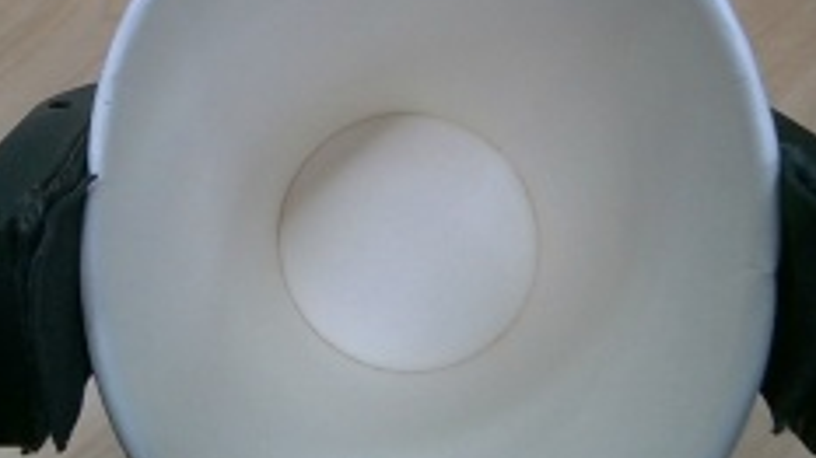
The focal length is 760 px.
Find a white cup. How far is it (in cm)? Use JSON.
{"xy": [429, 208], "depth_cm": 13.8}
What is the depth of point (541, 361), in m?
0.104
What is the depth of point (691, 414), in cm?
7.8
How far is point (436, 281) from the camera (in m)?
0.134
